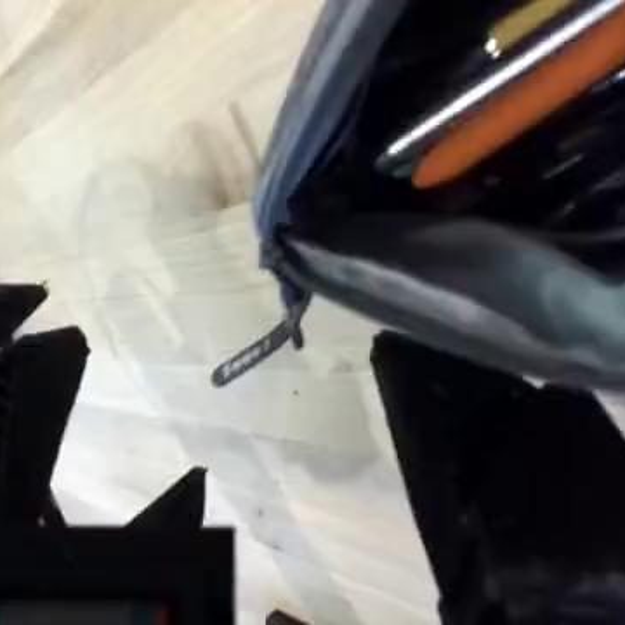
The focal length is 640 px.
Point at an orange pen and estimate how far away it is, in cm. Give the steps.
Pixel: (608, 46)
Edge pixels: (545, 63), (570, 100)
Span in the image = √((570 − 545)² + (100 − 63)²) = 45 px
True span ≈ 1.0 cm
Distance = focal length × true span / span in the image = 640 × 1.0 / 45 = 14.2 cm
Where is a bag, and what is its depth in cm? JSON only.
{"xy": [481, 283], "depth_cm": 13.8}
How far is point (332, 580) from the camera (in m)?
0.40
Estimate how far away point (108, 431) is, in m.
0.58
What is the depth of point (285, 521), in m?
0.41
